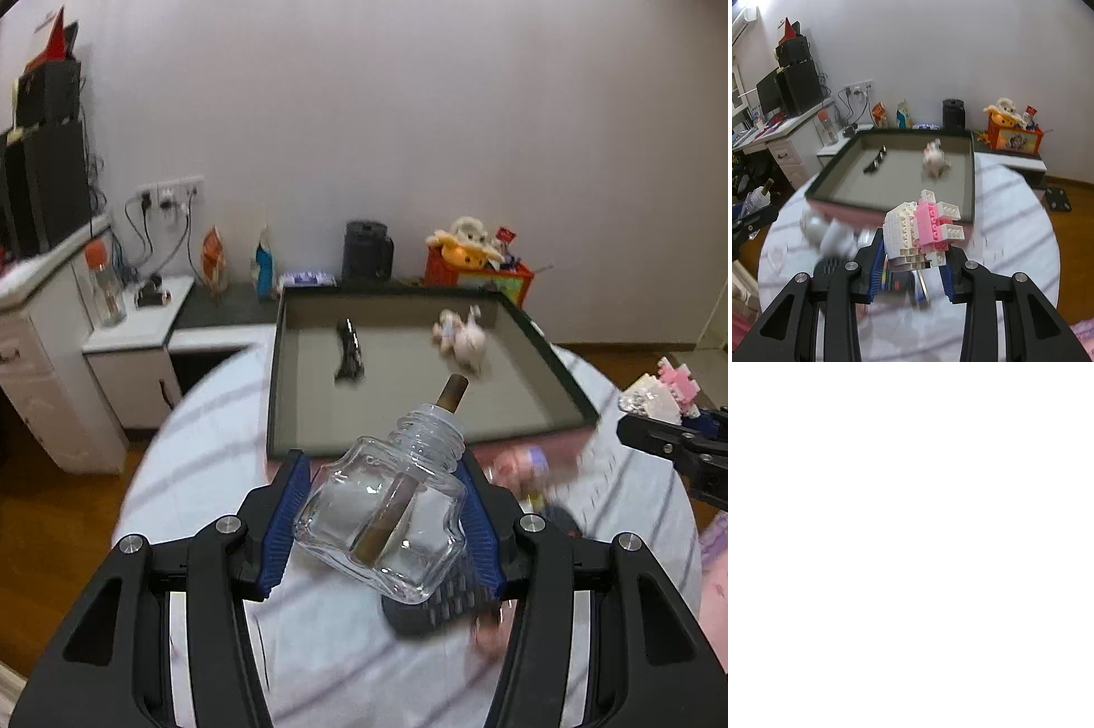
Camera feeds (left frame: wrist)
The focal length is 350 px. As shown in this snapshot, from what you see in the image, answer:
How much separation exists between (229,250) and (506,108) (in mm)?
1094

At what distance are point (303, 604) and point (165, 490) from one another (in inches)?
5.66

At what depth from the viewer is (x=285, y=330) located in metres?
0.380

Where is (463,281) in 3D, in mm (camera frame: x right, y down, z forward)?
(310, -262, 1031)

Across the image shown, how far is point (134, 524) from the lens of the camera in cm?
20.8

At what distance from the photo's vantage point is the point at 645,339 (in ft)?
5.803

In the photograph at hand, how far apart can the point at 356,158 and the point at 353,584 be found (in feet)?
3.631

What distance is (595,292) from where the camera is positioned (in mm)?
1452

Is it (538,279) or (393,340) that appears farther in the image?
(538,279)

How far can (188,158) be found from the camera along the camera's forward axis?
852mm

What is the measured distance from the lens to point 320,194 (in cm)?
102.3

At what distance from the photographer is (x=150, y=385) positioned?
0.909 meters

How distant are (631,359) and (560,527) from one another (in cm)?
222.6

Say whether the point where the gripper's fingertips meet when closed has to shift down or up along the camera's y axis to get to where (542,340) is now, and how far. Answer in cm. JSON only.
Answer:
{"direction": "up", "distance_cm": 6.3}

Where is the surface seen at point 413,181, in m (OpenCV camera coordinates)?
(0.161, -0.610, 1.037)

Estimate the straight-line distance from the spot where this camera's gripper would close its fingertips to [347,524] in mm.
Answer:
34

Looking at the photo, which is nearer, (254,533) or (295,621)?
(254,533)

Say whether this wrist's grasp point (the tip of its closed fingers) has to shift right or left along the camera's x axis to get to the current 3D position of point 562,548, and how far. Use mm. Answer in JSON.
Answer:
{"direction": "right", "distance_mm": 40}

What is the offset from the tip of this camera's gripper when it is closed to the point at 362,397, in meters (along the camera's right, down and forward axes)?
(-0.006, -0.004, 0.205)

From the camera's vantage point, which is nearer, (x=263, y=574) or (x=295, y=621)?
(x=263, y=574)

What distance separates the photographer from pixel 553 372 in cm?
32.5

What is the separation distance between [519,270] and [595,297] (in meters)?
0.736

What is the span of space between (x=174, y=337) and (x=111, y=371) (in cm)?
24.7

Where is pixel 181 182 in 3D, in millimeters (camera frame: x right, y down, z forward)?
(-594, -584, 890)

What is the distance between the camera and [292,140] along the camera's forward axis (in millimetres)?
890

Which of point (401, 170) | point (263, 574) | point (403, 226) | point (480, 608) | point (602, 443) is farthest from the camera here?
point (403, 226)

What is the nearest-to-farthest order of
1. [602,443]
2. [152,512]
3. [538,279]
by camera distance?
[152,512], [602,443], [538,279]
